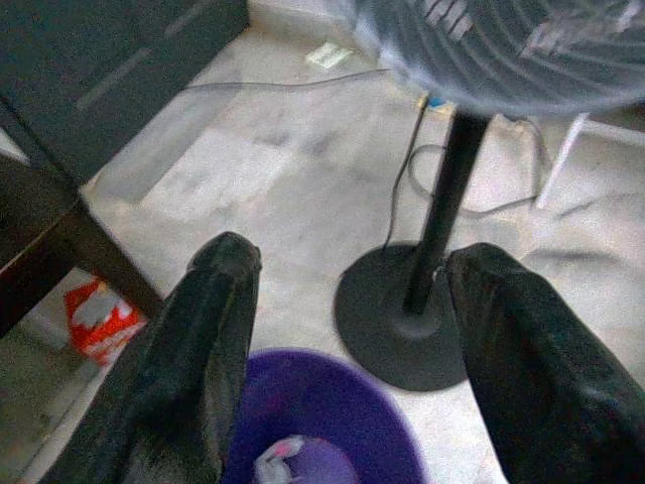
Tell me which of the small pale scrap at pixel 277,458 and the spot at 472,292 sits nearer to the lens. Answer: spot at 472,292
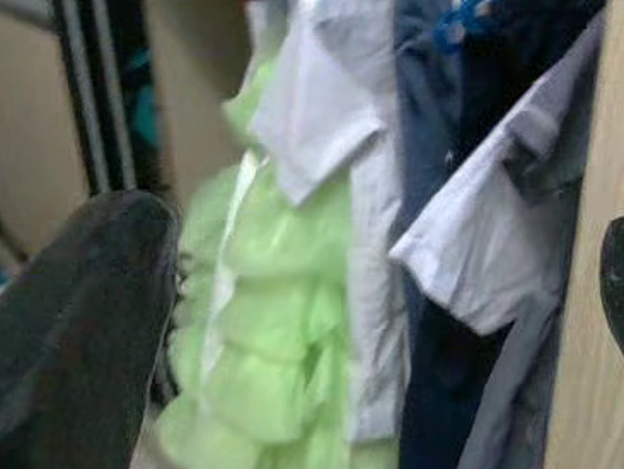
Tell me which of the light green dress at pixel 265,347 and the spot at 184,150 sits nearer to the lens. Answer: light green dress at pixel 265,347
